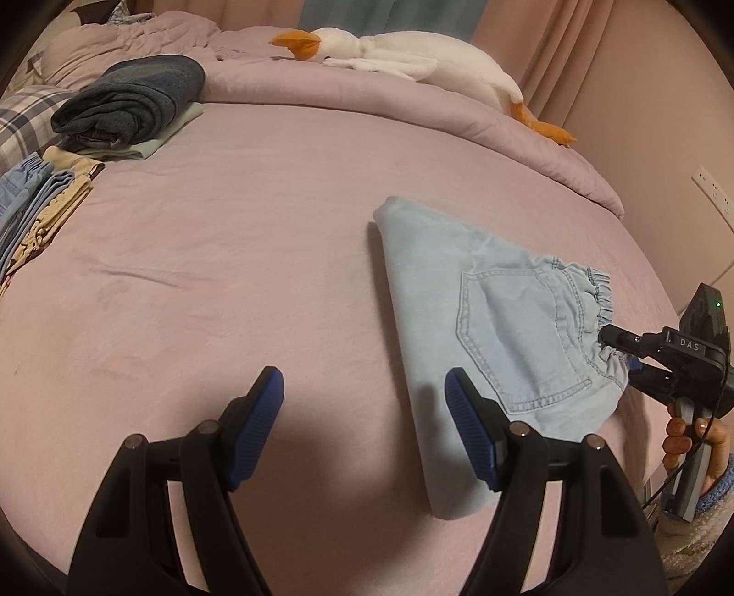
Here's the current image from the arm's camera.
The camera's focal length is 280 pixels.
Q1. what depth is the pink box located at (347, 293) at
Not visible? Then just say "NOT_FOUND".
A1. NOT_FOUND

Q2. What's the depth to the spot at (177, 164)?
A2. approximately 239 millimeters

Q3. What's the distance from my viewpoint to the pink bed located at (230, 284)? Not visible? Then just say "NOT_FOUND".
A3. approximately 167 millimeters

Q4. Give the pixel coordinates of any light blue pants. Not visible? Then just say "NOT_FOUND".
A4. (463, 329)

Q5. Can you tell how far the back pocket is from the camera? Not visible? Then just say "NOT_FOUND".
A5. approximately 158 millimeters

